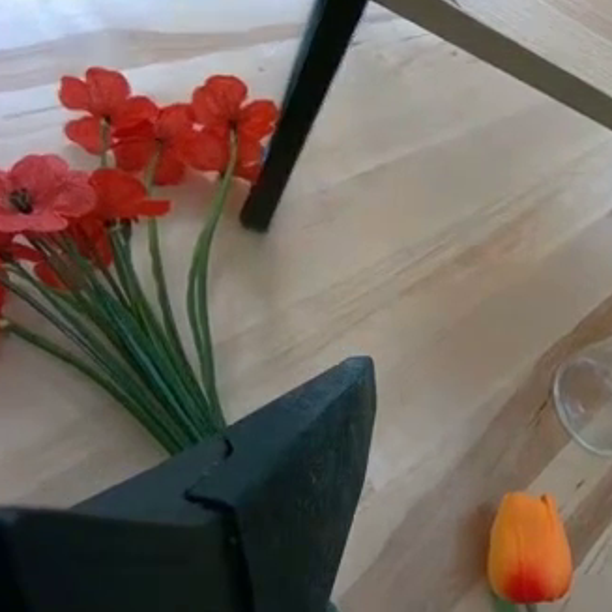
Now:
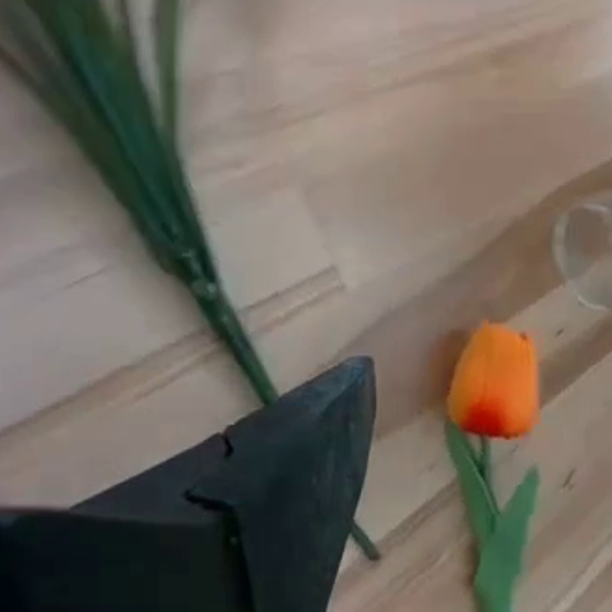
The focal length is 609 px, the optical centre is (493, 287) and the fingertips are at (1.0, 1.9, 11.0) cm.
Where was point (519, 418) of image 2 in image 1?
[557, 577]
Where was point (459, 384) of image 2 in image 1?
[495, 556]
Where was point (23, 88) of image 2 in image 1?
[94, 388]
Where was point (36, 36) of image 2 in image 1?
[101, 341]
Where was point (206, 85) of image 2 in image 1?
[233, 344]
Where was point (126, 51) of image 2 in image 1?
[170, 334]
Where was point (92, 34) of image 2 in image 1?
[144, 328]
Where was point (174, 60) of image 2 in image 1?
[206, 331]
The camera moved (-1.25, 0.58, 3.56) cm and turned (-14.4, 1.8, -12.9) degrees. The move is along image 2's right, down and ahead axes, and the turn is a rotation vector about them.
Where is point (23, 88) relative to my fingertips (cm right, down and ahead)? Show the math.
Match in image 1: (94, 388)
Lens distortion: small
Corrected for the turn = (94, 388) rotated by (14.4, -1.8, 12.9) degrees = (67, 139)
Shift in y = 139 − 88 = 51 px
Pixels from centre = 139 − 287 = -148 px
Depth = (focal length × move down − pixels from centre × move ahead) / shift = (609 × 0.58 − (-148) × 3.56) / 51 = (353.22 − (-526.88)) / 51 = 880.1 / 51 = 17.3 cm
Right of the camera ≈ -13.6 cm
Down from the camera ≈ -5.7 cm
Offset = (right, down, depth) − fingertips = (-13.6, -5.7, 17.3) − (1.0, 1.9, 11.0) = (-14.6, -7.6, 6.3) cm
Between the fingers? no
